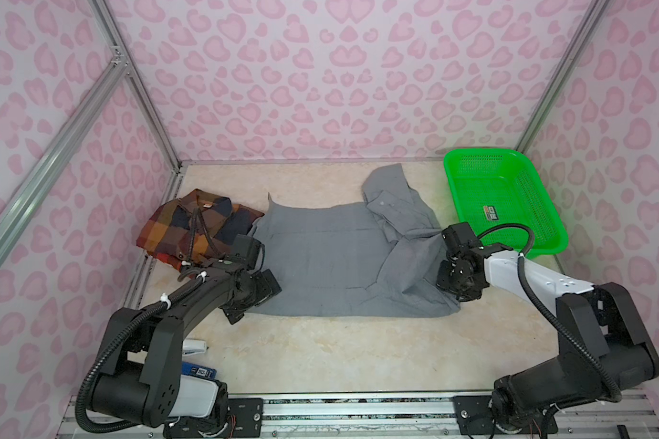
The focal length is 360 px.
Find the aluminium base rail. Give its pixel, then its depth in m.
(412, 427), 0.740 m
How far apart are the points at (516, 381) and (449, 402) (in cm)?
19.8
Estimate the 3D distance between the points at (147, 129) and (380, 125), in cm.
72.8
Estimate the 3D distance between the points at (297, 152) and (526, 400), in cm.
92.1
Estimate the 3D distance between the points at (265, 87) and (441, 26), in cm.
50.9
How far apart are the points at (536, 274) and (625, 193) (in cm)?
48.3
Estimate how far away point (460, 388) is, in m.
0.790
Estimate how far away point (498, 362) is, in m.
0.820
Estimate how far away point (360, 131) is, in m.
1.172
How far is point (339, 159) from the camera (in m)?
1.259
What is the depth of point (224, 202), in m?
1.031
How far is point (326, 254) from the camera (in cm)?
99.8
